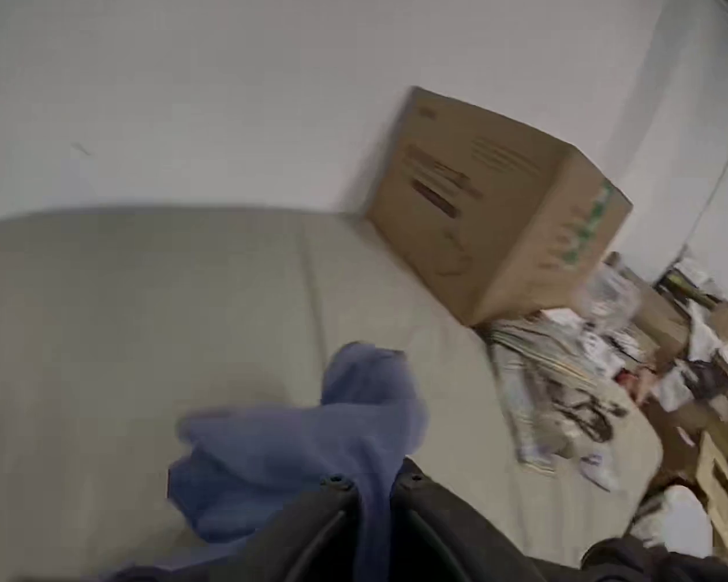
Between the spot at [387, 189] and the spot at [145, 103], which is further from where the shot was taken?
spot at [387, 189]

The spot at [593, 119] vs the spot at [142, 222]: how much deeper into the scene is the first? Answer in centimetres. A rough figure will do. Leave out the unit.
52

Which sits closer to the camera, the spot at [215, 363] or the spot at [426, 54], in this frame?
spot at [215, 363]

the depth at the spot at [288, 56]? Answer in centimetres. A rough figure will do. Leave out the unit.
72

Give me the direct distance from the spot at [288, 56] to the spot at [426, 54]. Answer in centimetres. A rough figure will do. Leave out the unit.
43

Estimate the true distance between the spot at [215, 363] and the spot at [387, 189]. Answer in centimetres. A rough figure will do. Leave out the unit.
80

